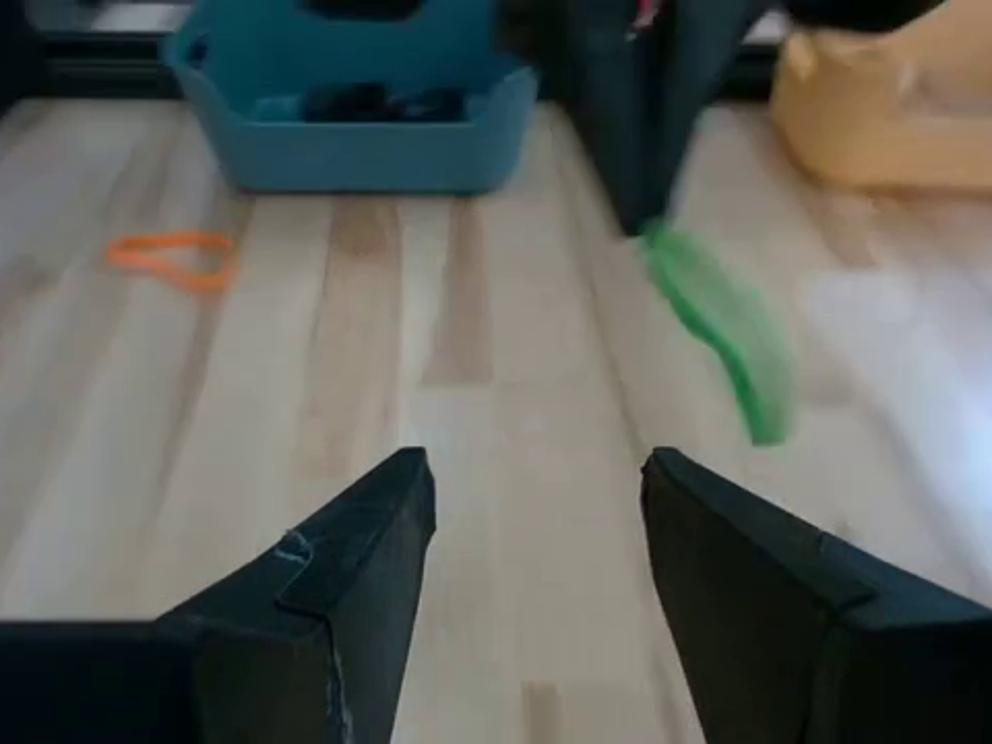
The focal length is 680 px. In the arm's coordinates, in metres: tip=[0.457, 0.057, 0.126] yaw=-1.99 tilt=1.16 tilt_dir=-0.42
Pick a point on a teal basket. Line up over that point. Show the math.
Teal basket: at (255, 50)
Where the gripper would land: (519, 742)
Offset right in the image ≈ -0.163 m
Offset up in the image ≈ 0.395 m
Image right, in the arm's axes = (cos(yaw), sin(yaw)) = (cos(-1.99), sin(-1.99)) = (-0.407, -0.913)
Image up, in the arm's axes = (-sin(yaw), cos(yaw)) = (0.913, -0.407)
Move = offset right · image right + offset up · image up = -0.163 · (-0.407, -0.913) + 0.395 · (0.913, -0.407) = (0.427, -0.012) m
New position = tip + move = (0.457, 0.057) + (0.427, -0.012) = (0.884, 0.045) m
Distance to move = √(0.427² + (-0.012)²) = 0.427 m
Lined up before the move (within 0.02 m)? 0.427 ≥ 0.02, so no
